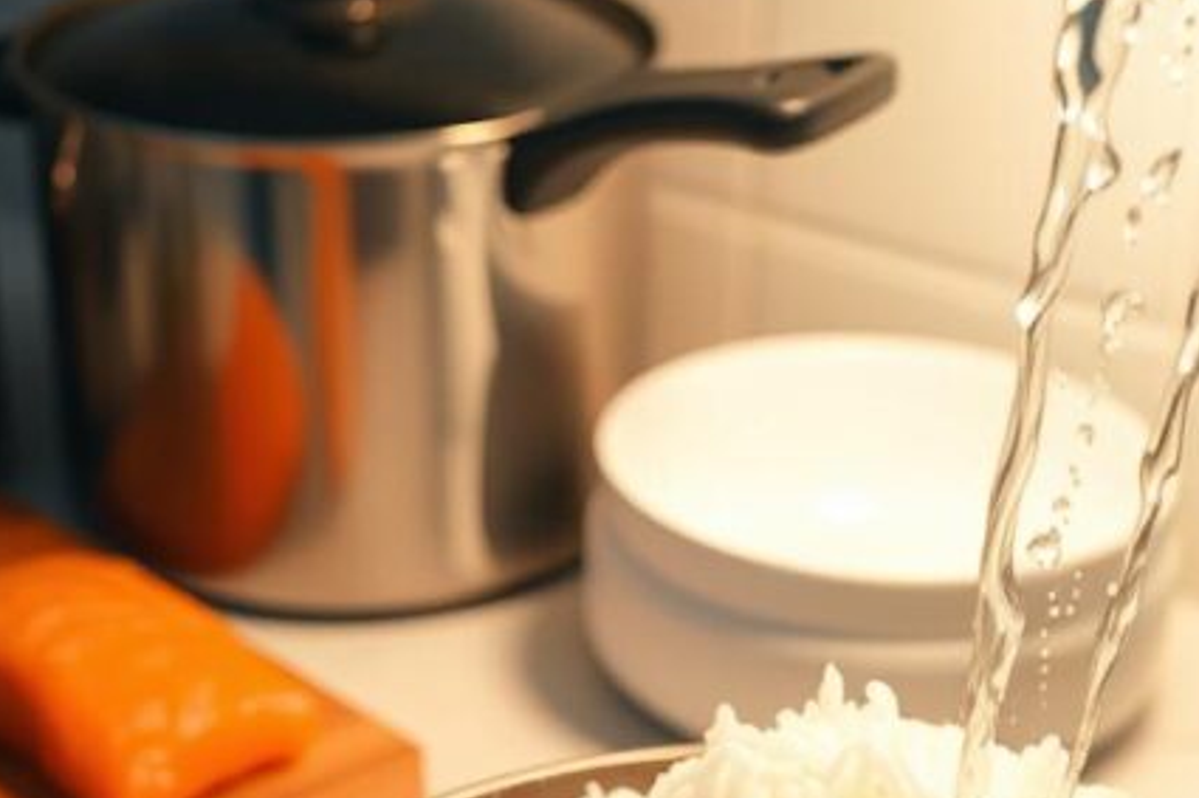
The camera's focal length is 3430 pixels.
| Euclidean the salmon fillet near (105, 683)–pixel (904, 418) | 25 cm |
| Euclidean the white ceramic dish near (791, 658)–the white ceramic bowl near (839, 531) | 9 cm |
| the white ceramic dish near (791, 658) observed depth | 88 cm |
